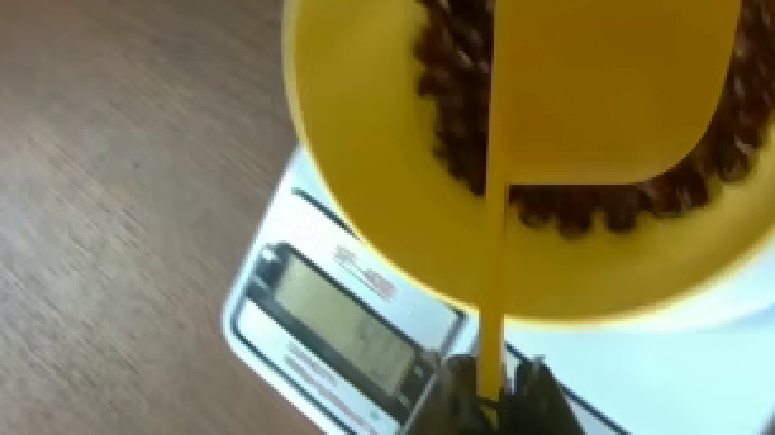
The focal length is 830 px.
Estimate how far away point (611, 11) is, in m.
0.095
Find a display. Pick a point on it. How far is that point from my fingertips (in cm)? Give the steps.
Where the fingertips would meet: pixel (505, 401), depth ~ 9.5 cm
Display: pixel (358, 337), depth ~ 24.4 cm
Ahead = object depth - fingertip depth = 24.4 - 9.5 = 14.9 cm
Right of the fingertips ~ -4.4 cm
Down from the fingertips ~ 3.6 cm
Straight-line distance = sqrt(ahead**2 + right**2 + down**2) = sqrt(14.9**2 + (-4.4)**2 + 3.6**2) = 15.9 cm
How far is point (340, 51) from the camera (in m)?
0.191
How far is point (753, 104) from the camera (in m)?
0.184
